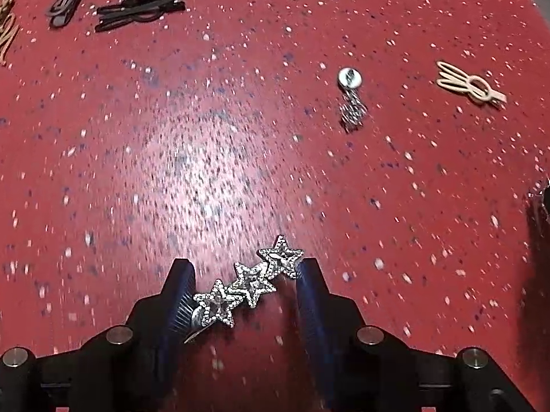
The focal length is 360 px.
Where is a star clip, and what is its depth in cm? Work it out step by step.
Location: (281, 260)
Opposite edges: (261, 258), (302, 256)
Apparent span = sqrt((302 - 261)^2 + (258 - 256)^2) = 41 px
Physical span ≈ 1.9 cm
Depth = focal length * physical span / apparent span = 360 * 1.9 / 41 = 16.7 cm
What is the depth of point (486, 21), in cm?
23.1
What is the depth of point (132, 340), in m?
0.071
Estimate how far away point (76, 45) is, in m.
0.183
